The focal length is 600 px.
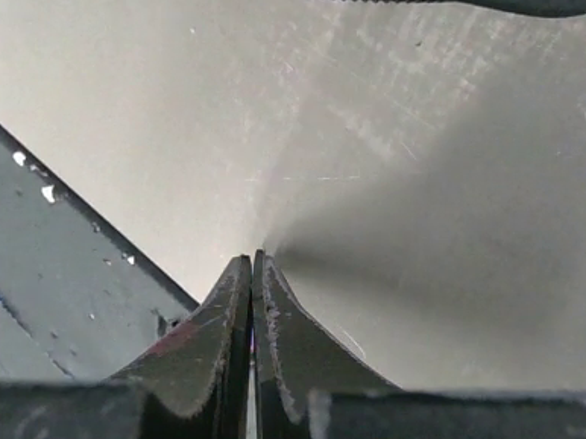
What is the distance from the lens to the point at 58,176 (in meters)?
0.190

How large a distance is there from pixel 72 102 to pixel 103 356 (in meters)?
0.085

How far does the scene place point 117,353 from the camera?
19.6cm

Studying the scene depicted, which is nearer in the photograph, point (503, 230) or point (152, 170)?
point (503, 230)

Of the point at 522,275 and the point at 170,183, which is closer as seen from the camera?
the point at 522,275

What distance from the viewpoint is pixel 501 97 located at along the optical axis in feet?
0.369

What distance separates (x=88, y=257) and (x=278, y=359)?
0.123m

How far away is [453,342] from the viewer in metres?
0.134

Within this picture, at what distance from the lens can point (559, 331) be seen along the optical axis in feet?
0.398

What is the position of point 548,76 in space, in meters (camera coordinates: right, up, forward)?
(0.046, 0.026, 0.107)

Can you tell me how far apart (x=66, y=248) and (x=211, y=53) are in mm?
91

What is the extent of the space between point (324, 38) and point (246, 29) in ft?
0.067

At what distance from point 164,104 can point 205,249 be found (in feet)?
0.135

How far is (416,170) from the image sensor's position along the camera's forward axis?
4.95 inches

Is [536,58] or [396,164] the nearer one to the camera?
[536,58]

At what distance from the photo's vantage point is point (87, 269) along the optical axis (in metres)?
0.193

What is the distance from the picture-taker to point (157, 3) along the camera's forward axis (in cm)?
14.7

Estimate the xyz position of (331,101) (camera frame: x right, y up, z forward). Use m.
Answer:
(0.008, 0.026, 0.131)

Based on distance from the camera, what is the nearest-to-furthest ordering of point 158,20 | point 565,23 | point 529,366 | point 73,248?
point 565,23 → point 529,366 → point 158,20 → point 73,248

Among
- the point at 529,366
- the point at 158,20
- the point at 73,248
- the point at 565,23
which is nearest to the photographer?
the point at 565,23

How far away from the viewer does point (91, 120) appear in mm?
172

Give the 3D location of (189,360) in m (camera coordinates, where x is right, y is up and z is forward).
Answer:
(-0.015, -0.020, 0.085)

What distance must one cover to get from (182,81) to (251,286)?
59mm
